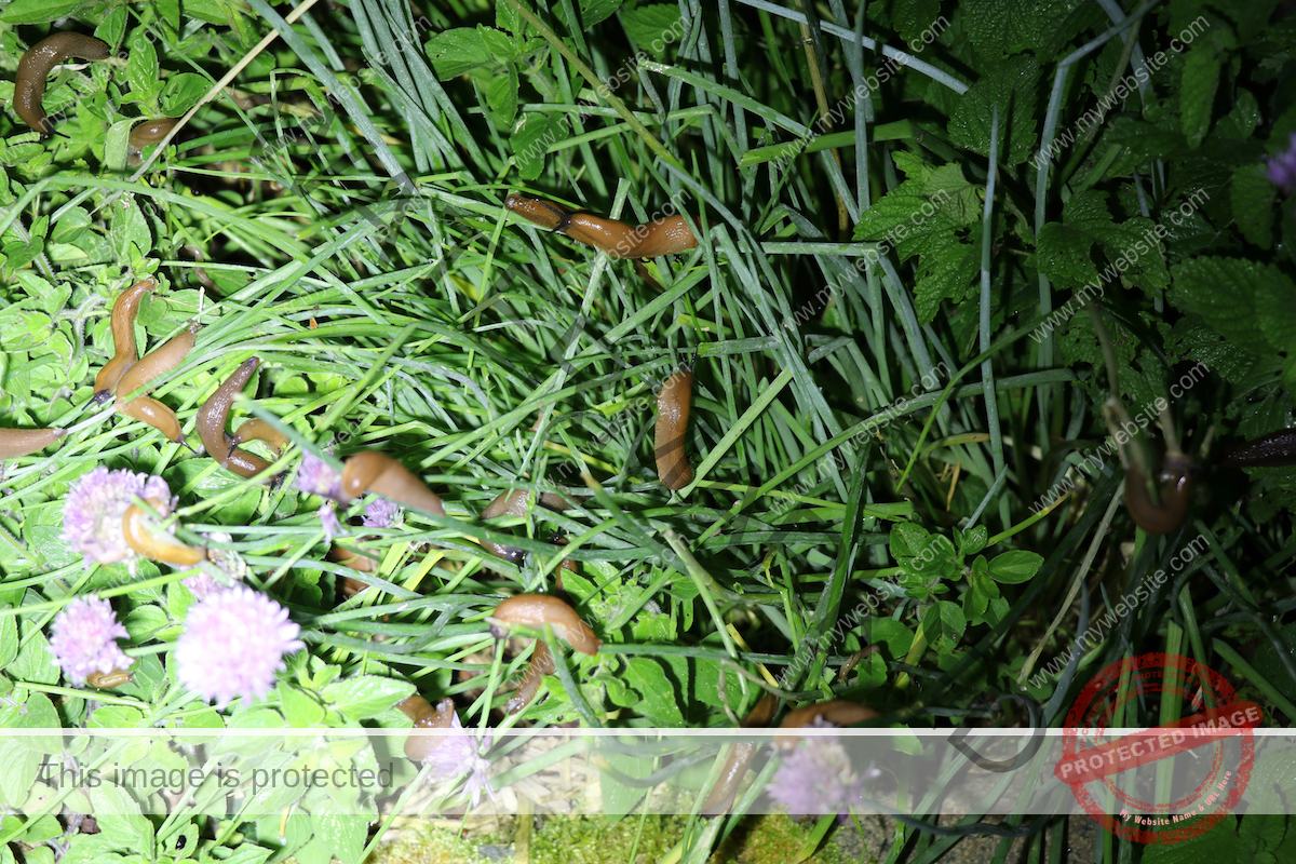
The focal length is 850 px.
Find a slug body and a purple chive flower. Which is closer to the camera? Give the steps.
Slug body: pixel (608, 229), depth ~ 26.6 cm
Purple chive flower: pixel (234, 645), depth ~ 20.8 cm
Comparison: 20.8 < 26.6
Answer: purple chive flower
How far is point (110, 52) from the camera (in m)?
0.278
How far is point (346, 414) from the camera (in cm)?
27.5
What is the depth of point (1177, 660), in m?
0.275
